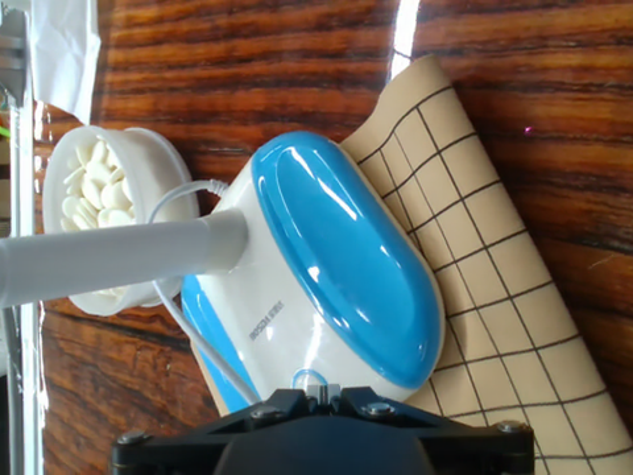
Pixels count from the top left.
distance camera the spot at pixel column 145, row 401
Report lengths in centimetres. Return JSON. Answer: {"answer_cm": 48.6}
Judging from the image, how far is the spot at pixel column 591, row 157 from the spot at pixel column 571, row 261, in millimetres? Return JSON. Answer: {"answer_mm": 44}
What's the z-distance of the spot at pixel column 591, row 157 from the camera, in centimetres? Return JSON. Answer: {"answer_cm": 23.9}
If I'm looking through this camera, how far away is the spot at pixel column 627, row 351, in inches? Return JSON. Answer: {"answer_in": 9.3}
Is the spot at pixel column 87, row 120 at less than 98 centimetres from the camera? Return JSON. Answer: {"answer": true}
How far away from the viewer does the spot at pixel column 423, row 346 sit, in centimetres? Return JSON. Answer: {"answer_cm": 27.4}
